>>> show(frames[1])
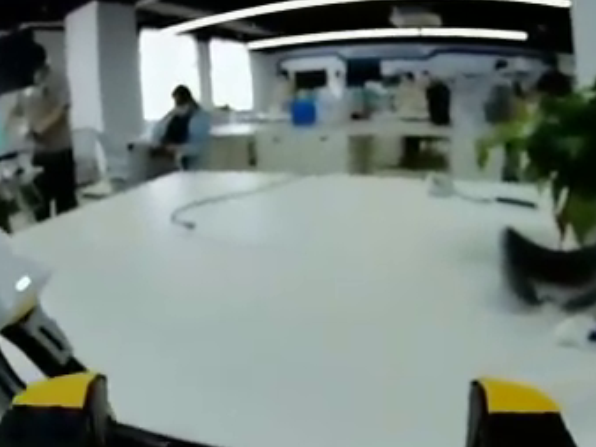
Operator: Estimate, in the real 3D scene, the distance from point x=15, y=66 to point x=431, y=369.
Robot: Close to 218.9 cm.
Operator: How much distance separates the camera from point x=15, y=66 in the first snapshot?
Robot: I'd estimate 143.1 cm.
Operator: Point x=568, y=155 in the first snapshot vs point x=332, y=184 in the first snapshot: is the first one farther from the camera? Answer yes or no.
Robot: no
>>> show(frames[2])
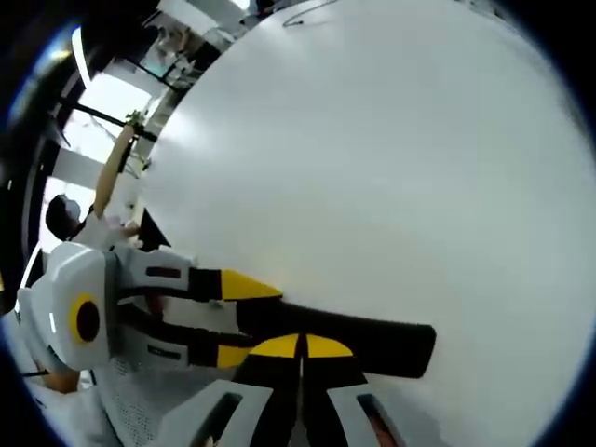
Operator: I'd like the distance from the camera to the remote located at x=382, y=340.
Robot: I'd estimate 10.3 cm.
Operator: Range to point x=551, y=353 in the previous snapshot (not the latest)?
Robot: Point x=551, y=353 in the previous snapshot (not the latest) sits about 31.6 cm away.
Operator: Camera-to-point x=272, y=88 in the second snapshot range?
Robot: About 22.8 cm from the camera.
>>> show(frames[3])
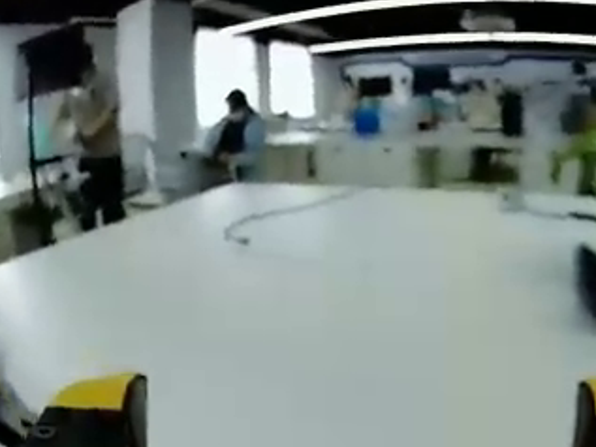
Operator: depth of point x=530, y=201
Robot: 90.9 cm, roughly.
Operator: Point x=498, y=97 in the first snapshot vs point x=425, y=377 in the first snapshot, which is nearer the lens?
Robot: Closer: point x=425, y=377 in the first snapshot
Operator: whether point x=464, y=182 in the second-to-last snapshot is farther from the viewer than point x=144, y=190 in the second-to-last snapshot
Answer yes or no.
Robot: no
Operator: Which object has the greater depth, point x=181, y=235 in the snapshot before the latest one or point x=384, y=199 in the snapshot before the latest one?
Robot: The more distant is point x=181, y=235 in the snapshot before the latest one.
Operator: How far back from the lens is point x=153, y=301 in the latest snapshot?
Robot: Depth: 57.6 cm.
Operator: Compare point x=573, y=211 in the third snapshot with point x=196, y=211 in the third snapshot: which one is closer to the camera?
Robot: Point x=573, y=211 in the third snapshot is closer.
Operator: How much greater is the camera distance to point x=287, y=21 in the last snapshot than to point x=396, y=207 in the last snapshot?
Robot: Approximately 359.6 cm.
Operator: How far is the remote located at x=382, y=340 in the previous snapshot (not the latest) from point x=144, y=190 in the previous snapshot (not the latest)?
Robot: About 67.5 cm.
